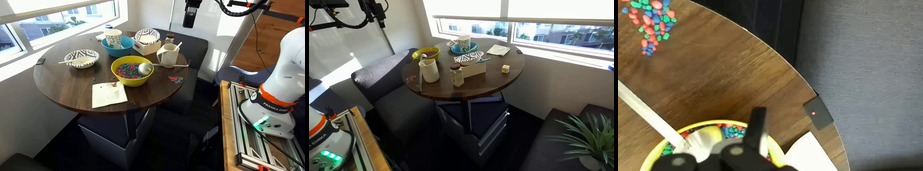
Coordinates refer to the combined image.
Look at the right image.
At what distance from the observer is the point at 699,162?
0.12m

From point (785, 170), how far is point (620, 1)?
1.110ft

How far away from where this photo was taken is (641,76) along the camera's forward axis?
39.7 cm

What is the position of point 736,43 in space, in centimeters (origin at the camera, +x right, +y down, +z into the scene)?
(-4.2, -5.3, 40.5)

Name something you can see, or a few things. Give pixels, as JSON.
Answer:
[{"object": "yellow bowl", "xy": [646, 168]}]

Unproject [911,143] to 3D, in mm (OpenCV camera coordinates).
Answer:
(611, 253, 1366)

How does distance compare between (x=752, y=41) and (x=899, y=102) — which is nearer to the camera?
(x=752, y=41)

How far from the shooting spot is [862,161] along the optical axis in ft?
4.46

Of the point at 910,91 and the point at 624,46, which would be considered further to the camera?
the point at 910,91

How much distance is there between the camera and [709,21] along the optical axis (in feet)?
1.28

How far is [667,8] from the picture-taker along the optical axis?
0.38m

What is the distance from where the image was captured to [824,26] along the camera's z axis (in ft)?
3.87

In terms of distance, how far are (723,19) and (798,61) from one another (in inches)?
39.93

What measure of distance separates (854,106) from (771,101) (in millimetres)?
877

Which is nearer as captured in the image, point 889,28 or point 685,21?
point 685,21

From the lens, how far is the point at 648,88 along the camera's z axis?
0.40 meters

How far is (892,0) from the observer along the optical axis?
1126 millimetres

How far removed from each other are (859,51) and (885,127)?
1.190 feet
